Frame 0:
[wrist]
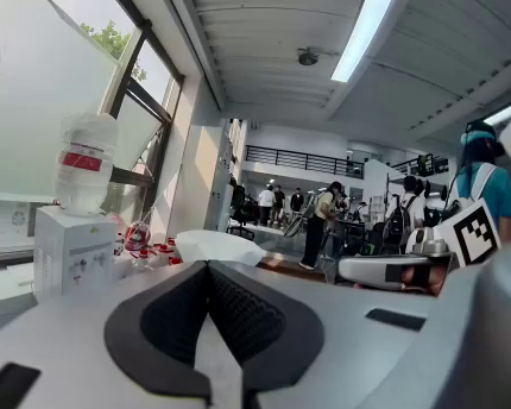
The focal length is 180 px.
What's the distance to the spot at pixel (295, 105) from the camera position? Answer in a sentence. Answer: Measured from the camera, the spot at pixel (295, 105) is 304cm away.
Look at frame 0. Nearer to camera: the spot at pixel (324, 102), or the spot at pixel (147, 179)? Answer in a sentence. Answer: In the comparison between the spot at pixel (324, 102) and the spot at pixel (147, 179), the closer to the camera is the spot at pixel (147, 179).
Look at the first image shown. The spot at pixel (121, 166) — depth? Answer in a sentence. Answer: As far as I can tell, the spot at pixel (121, 166) is 139cm from the camera.
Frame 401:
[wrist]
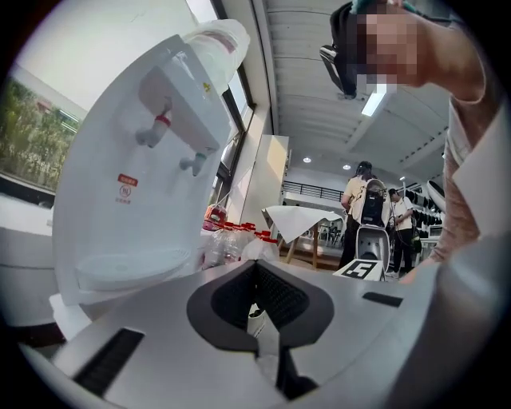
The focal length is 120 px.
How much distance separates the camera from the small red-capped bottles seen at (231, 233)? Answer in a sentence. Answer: Measured from the camera, the small red-capped bottles seen at (231, 233) are 85cm away.
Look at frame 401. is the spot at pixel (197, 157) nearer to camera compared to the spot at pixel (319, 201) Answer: yes
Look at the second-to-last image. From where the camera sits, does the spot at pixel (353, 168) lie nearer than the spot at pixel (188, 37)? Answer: no
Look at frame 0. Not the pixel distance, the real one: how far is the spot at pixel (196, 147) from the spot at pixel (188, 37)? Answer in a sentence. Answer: The spot at pixel (196, 147) and the spot at pixel (188, 37) sit about 123cm from each other.
